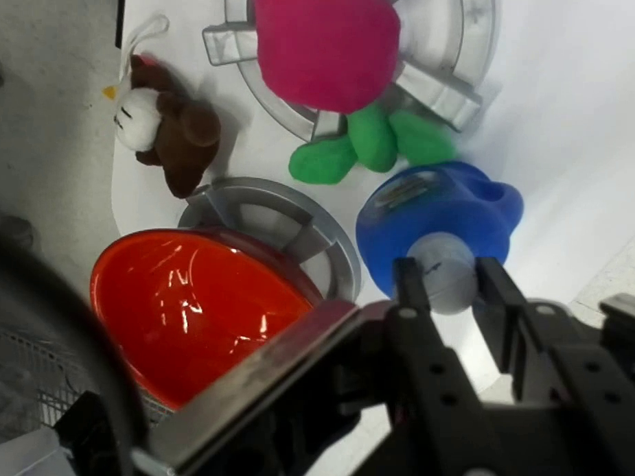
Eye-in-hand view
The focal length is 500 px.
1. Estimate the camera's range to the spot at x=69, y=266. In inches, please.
Roughly 48.0 inches.
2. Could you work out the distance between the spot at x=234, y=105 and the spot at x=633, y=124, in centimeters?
Roughly 21.6 centimeters.
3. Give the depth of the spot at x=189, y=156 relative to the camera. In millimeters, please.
Roughly 294 millimeters.
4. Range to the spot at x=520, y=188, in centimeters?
Roughly 27.2 centimeters.
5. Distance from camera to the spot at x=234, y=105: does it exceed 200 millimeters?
Yes.
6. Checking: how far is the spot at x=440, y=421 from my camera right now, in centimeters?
Roughly 8.0 centimeters.
